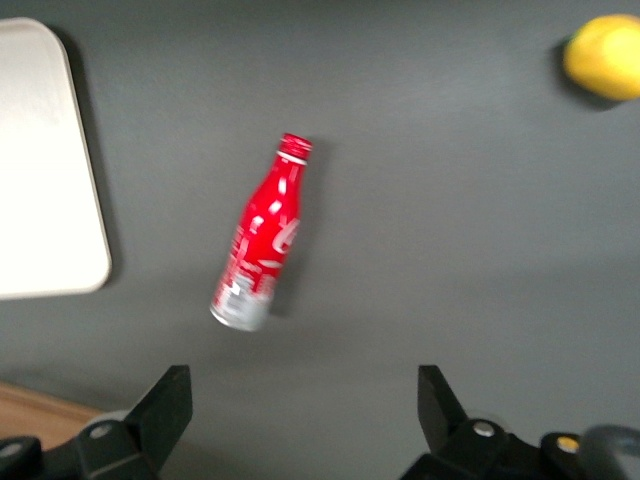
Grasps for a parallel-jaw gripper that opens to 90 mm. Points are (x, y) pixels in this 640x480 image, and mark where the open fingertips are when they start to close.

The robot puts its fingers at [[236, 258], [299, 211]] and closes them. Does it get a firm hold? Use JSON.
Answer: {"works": false, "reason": "too_narrow"}

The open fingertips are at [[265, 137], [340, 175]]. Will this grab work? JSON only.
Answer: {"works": false, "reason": "off_balance"}

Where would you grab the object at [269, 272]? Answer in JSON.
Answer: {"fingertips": [[233, 219], [303, 245]]}

